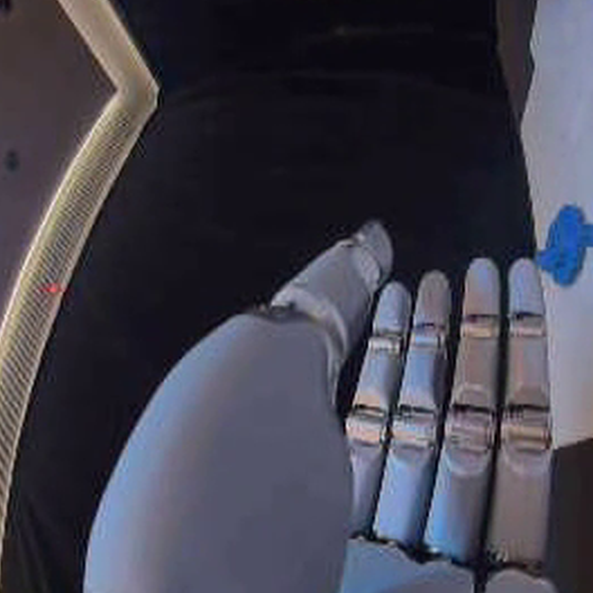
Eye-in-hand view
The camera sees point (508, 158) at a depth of 32.4 in.
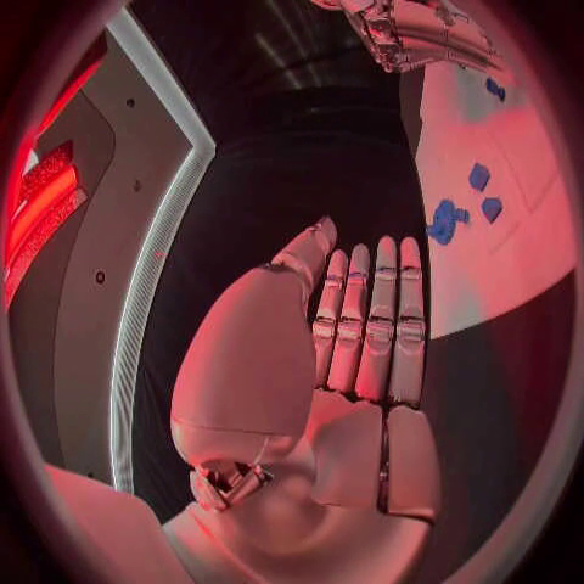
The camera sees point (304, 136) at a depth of 41.9 in.
